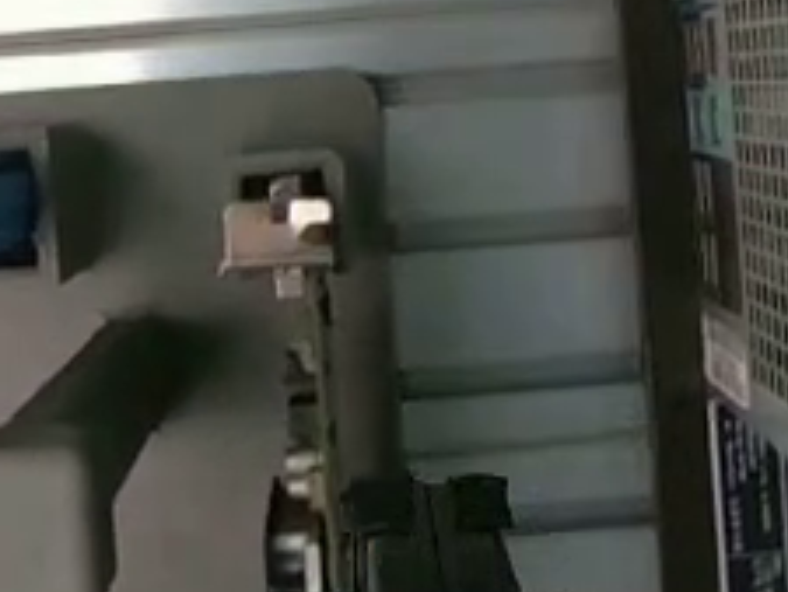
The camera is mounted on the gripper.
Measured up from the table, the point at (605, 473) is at 0 centimetres.
